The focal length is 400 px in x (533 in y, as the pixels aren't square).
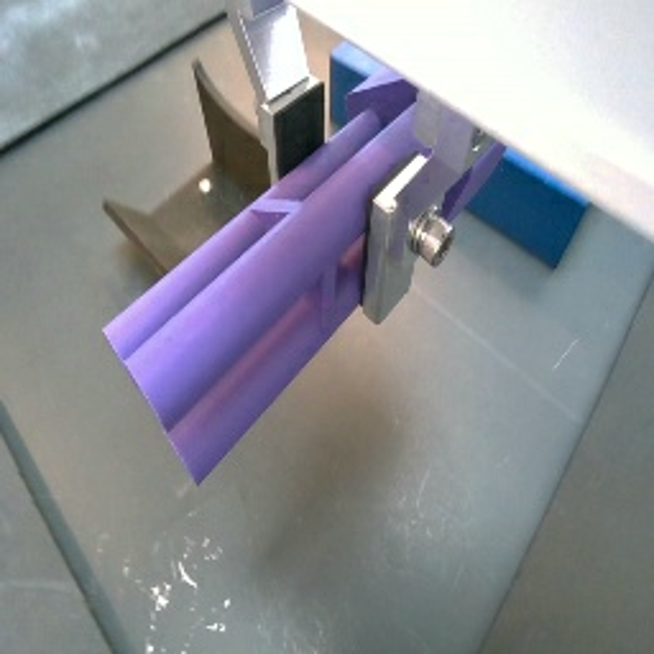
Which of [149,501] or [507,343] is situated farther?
[507,343]

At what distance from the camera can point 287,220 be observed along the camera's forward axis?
0.344 feet

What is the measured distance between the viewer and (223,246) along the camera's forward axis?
11.7cm

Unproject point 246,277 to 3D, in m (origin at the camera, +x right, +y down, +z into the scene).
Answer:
(-0.018, -0.009, 0.097)

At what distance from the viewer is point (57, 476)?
0.800 feet

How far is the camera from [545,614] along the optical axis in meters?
0.18

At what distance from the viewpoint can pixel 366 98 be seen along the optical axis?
0.15m

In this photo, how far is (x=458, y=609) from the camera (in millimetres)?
206

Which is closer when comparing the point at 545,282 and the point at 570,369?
the point at 570,369

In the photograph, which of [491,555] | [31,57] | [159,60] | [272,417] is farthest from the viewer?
[159,60]

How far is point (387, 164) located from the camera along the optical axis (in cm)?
11.5

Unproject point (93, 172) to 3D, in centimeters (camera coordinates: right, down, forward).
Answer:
(-21.2, -10.9, 37.0)

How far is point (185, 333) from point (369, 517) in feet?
0.56

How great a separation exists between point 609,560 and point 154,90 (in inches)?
18.91

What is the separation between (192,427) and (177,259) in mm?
210

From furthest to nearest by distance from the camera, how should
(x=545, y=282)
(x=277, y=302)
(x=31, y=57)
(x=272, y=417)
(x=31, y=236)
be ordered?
(x=31, y=57) → (x=31, y=236) → (x=545, y=282) → (x=272, y=417) → (x=277, y=302)

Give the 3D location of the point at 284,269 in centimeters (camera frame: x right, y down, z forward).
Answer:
(-0.9, -1.1, 10.0)

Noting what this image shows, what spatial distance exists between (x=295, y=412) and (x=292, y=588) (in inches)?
3.08

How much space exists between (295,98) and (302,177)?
0.064 ft

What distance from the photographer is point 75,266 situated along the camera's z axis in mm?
319

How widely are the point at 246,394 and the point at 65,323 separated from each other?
0.25m

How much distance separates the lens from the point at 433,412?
0.26 m

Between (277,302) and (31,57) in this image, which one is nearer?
(277,302)
